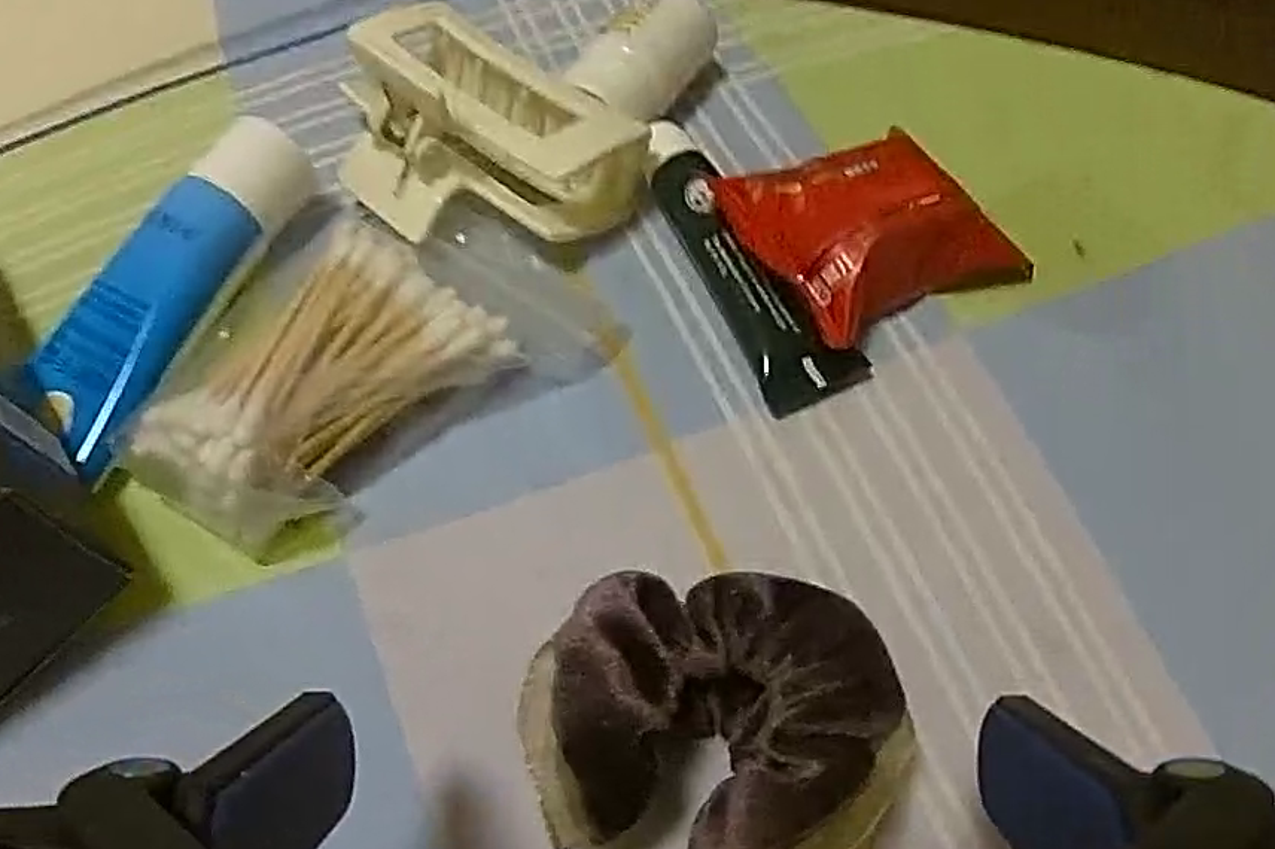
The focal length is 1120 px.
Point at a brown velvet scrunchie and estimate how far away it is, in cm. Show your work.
Pixel: (775, 665)
Endpoints: (542, 647), (885, 811)
Size in pixels = sqrt((885 - 542)^2 + (811 - 647)^2) = 380 px
Real size ≈ 6.0 cm
Depth = focal length * real size / size in pixels = 1120 * 6.0 / 380 = 17.7 cm
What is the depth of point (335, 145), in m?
0.29
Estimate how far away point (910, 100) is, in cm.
29.4
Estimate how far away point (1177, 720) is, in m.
0.20
